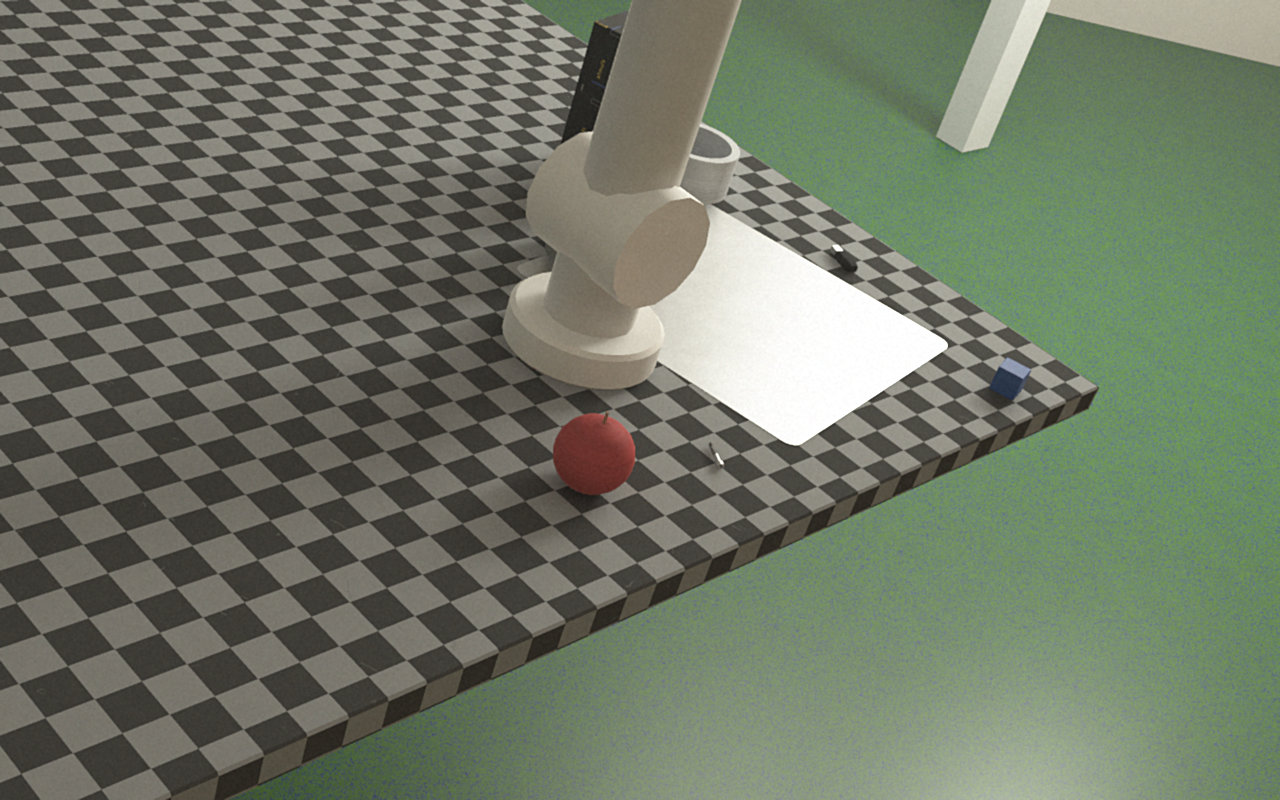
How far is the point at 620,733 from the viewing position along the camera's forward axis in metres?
1.978

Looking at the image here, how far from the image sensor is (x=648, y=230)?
1.287 m

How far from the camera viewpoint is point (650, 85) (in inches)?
49.05

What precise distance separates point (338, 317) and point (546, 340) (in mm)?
169

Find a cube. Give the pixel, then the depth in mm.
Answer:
(1010, 379), 1540 mm

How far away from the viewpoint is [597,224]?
1295 mm

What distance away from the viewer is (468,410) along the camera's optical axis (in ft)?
4.232

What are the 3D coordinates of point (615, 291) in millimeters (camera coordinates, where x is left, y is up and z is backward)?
(19, 85, -1304)

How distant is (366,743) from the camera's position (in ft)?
6.084

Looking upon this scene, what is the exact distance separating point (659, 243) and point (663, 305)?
0.683ft

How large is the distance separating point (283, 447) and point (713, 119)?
2538mm

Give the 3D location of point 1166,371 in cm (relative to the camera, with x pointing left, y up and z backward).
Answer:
(-100.9, 5.5, -320.0)

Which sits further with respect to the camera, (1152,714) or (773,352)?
(1152,714)

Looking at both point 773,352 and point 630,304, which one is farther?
point 773,352

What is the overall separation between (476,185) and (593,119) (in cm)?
13.6

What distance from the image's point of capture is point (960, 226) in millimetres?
3501

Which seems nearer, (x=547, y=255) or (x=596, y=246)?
(x=596, y=246)

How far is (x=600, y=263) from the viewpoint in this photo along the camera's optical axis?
4.263ft
